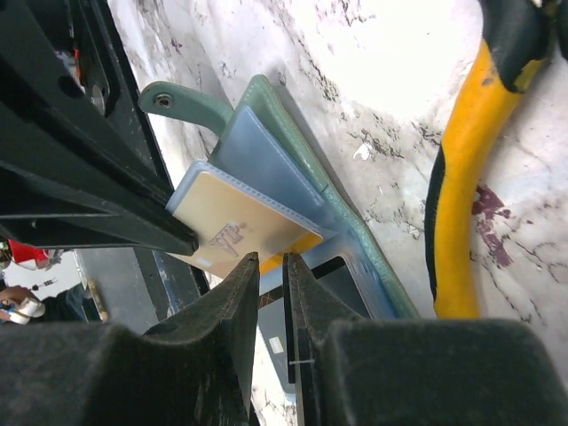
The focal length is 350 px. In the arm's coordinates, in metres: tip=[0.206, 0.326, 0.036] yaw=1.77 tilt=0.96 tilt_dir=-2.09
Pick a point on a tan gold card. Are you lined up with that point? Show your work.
Tan gold card: pixel (233, 224)
Spot straight below the gripper: (313, 245)
Gap right in the picture: about -0.013 m
Gap up in the picture: about 0.016 m
Picture right, in the arm's axes = (cos(yaw), sin(yaw)) = (cos(1.77), sin(1.77)) = (-0.198, 0.980)
Picture up, in the arm's axes = (-sin(yaw), cos(yaw)) = (-0.980, -0.198)
Move = gap right * picture right + gap up * picture up = -0.013 * (-0.198, 0.980) + 0.016 * (-0.980, -0.198) = (-0.013, -0.016) m
Target = tip + move = (0.206, 0.326) + (-0.013, -0.016) = (0.193, 0.310) m
Distance to move = sqrt((-0.013)^2 + (-0.016)^2) = 0.021 m
Lined up (within 0.02 m)? 0.021 >= 0.02, so no
